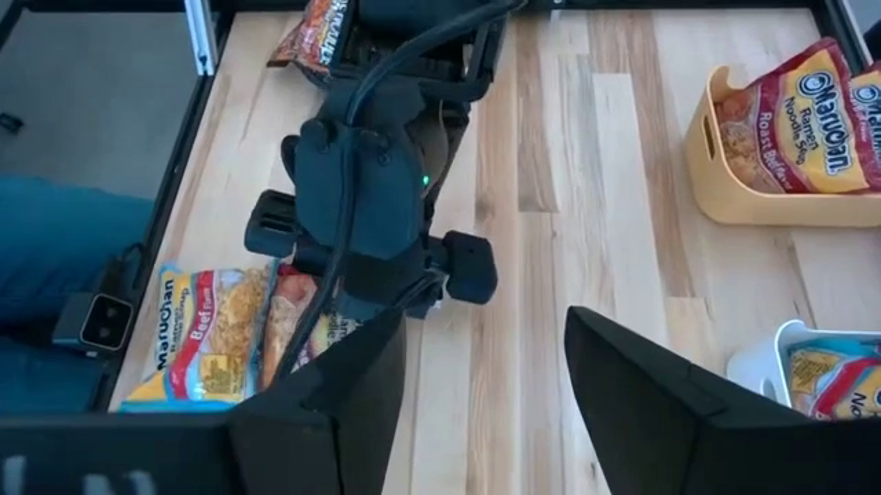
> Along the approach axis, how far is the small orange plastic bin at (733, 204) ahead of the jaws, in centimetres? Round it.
28 centimetres.
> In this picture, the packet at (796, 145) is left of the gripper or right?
Right.
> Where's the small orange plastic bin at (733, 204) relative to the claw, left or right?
Right.
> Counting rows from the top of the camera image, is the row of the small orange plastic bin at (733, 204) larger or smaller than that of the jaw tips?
Smaller.
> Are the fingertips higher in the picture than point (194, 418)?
Yes.
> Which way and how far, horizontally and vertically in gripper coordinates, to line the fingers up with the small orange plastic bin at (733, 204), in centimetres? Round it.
Right: 24 centimetres; down: 4 centimetres.
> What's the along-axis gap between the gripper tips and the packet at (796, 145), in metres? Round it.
0.29 metres.
